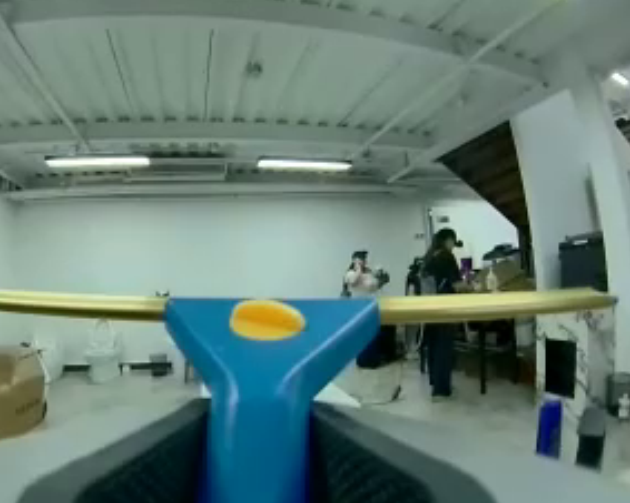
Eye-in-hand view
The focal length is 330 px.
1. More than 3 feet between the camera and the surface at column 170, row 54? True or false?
true
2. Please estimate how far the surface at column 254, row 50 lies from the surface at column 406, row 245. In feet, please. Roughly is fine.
Roughly 14 feet in a straight line.
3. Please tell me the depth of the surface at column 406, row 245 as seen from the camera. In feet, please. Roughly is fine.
The depth is 18 feet.
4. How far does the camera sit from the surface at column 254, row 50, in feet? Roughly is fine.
About 7 feet.
